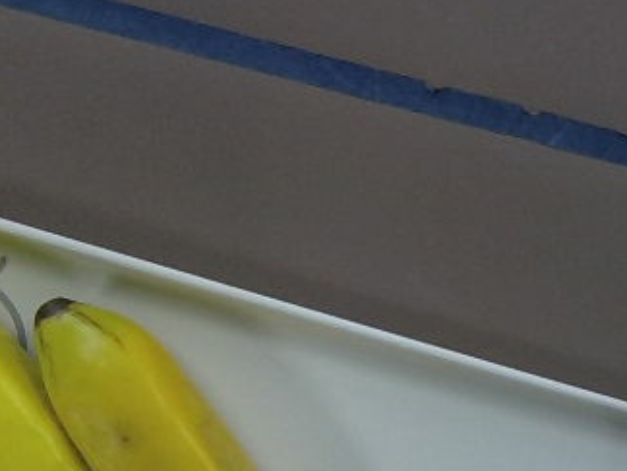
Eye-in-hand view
**Question:** Tell me the distance from the viewpoint to the point at (4, 338).
**Answer:** around 26.3 centimeters

**Question:** Estimate, in the real 3D scene, the distance from the point at (271, 446) to the point at (28, 245).
**Answer:** around 9.6 centimeters

**Question:** How far off is the point at (271, 446) from whoever took this picture?
**Answer:** around 27.4 centimeters

**Question:** Depth reading at the point at (291, 66)?
**Answer:** around 27.9 centimeters

